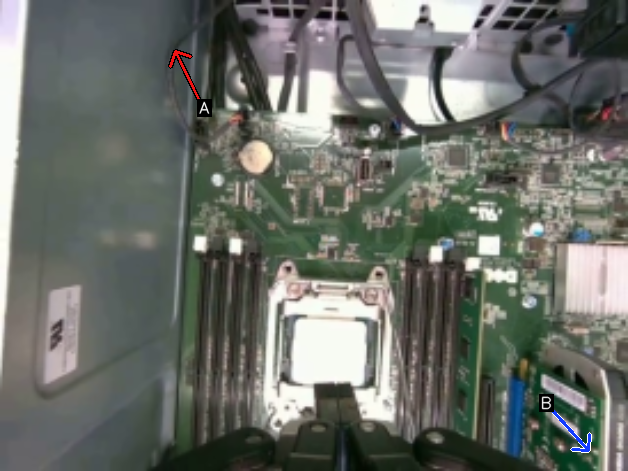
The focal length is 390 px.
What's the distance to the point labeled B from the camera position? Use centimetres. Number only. 17.2
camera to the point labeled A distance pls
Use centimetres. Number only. 20.2
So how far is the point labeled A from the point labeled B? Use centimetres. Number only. 27.6
